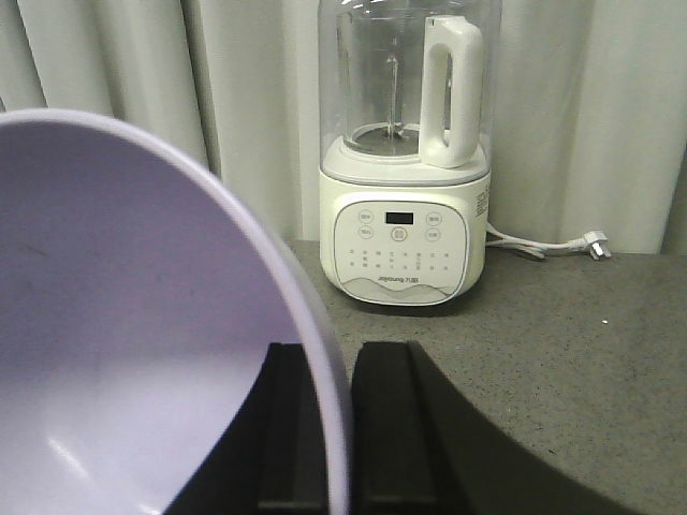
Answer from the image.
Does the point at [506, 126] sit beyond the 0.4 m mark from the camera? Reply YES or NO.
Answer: YES
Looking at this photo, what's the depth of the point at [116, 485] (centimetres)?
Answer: Close to 16.2 cm.
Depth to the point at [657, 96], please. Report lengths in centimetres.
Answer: The point at [657, 96] sits about 65.3 cm away.
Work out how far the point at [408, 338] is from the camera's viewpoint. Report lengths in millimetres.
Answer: Roughly 590 mm.
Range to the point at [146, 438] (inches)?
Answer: 6.5 in.
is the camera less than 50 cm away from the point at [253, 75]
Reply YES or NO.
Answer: NO
